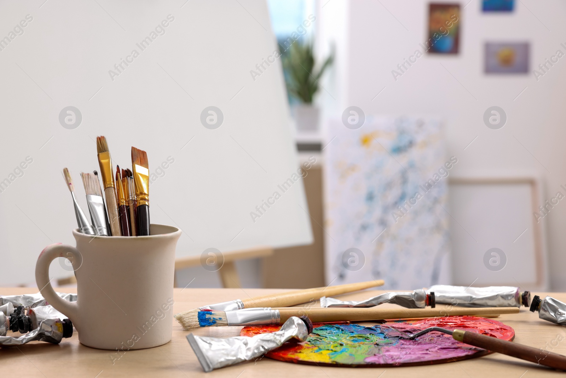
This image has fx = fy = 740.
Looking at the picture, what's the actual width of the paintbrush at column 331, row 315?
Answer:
0.011 m
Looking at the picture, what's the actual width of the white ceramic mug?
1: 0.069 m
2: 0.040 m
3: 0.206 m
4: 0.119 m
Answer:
4
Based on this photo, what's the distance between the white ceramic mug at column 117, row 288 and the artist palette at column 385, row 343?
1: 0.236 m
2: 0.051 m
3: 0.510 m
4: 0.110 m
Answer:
1
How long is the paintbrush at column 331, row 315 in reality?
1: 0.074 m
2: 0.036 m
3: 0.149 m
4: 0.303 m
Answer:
4
